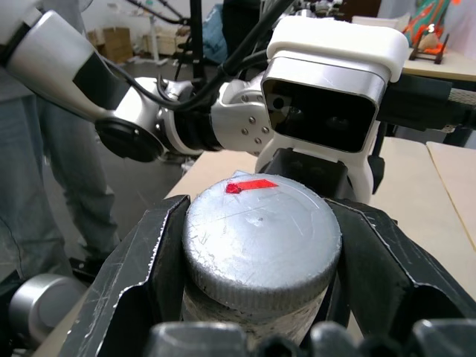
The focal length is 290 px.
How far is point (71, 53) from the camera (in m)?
0.242
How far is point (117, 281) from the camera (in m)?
0.060
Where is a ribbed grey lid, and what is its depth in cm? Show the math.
Location: (259, 242)
Edge pixels: (183, 242), (341, 242)
Size in pixels = 341 − 183 = 158 px
Real size ≈ 4.2 cm
Depth = focal length × real size / size in pixels = 290 × 4.2 / 158 = 7.7 cm
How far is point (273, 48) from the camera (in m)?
0.108
